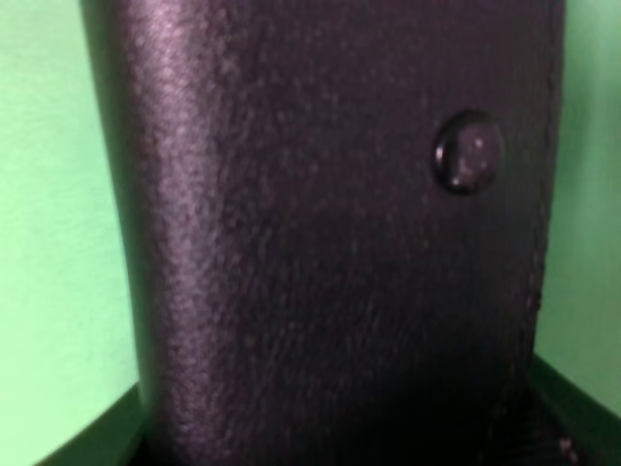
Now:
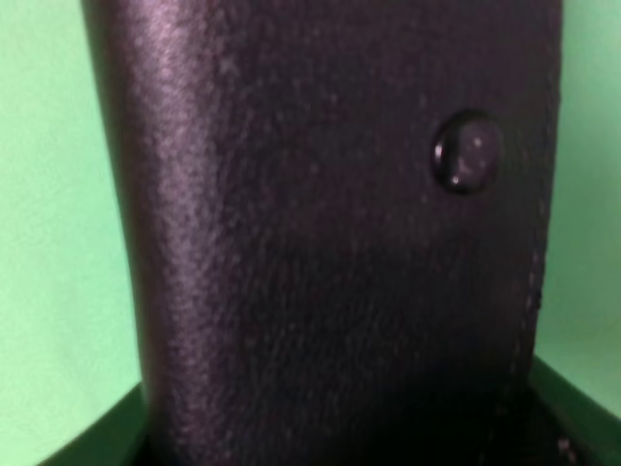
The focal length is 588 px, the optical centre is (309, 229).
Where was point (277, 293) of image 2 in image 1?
moved
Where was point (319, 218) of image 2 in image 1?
moved
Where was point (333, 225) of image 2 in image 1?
moved
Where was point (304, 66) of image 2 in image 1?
moved
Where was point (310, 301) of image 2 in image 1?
moved
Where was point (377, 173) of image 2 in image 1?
moved
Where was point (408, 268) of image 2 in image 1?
moved
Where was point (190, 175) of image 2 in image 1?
moved
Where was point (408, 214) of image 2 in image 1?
moved
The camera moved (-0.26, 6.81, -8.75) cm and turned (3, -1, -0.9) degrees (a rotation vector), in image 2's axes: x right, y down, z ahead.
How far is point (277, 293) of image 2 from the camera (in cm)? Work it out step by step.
In image 1: it moved, so can't triangulate
Depth by eye ≈ 6.7 cm
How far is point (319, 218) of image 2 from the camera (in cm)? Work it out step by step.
In image 1: it moved, so can't triangulate
Depth by eye ≈ 6.6 cm
